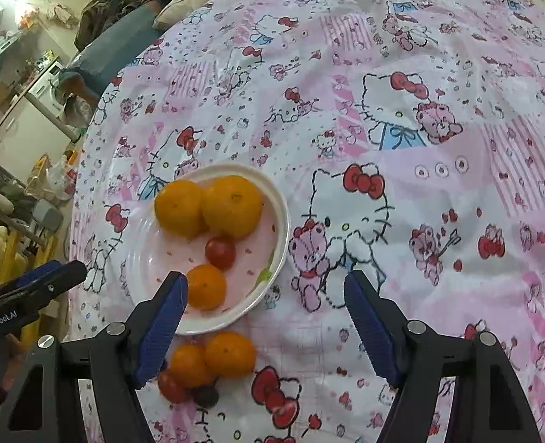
- measured depth of the spot at <116, 313>: 27.5 centimeters
- measured depth of the spot at <92, 175>: 42.7 centimeters
- measured depth of the spot at <313, 266>: 23.1 centimeters
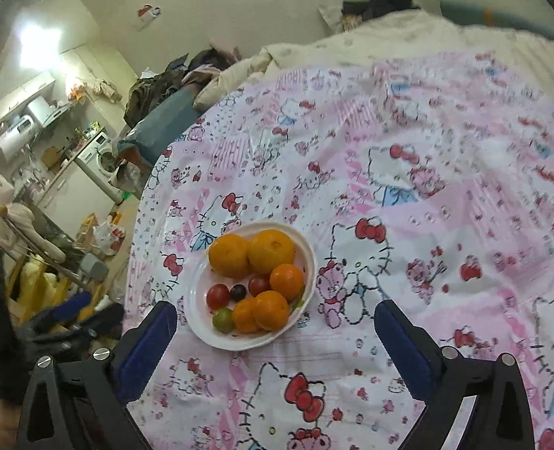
- measured depth of the spot at <128, 82>: 243.6 centimeters
- measured depth of the spot at <173, 175>: 55.4 centimeters
- measured depth of the spot at <143, 82>: 77.9 centimeters
